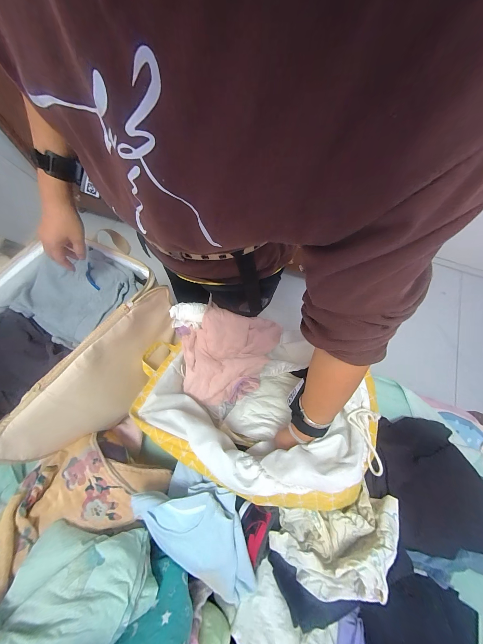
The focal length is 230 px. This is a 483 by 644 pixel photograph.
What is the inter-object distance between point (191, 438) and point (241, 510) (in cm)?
17.2

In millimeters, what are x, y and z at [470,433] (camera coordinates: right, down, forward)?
(619, 301, 615)

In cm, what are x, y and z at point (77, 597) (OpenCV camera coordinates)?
(-25.1, 42.1, 34.8)

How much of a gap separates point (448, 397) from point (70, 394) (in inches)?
58.12

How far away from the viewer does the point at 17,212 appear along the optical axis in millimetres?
1245

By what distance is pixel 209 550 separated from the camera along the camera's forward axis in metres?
0.416

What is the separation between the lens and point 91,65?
14.6 cm

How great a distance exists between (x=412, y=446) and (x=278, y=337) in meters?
0.418

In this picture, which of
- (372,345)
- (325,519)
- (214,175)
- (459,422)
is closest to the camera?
(214,175)

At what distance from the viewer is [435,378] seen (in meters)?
1.164

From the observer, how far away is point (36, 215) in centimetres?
133.9

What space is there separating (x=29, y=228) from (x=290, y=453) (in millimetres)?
1764

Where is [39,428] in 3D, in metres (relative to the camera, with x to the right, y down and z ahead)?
(-0.351, 0.186, 0.396)

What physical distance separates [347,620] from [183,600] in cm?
31.3

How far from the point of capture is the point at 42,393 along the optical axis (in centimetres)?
39.9

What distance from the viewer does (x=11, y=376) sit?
536 millimetres

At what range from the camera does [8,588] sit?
0.369 meters

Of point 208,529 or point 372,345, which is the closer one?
point 372,345

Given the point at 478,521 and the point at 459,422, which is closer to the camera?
the point at 478,521

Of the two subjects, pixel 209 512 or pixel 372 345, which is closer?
pixel 372 345

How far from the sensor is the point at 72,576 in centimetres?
36.2

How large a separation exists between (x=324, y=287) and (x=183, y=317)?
0.471 metres

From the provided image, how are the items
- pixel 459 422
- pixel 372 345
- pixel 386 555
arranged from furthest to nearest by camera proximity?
pixel 459 422 > pixel 386 555 > pixel 372 345
